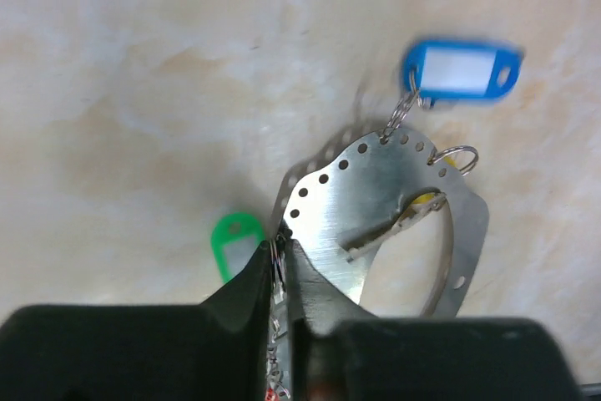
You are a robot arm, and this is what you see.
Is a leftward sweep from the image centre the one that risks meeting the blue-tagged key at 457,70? no
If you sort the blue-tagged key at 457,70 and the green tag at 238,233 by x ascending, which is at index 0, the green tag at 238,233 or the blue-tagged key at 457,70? the green tag
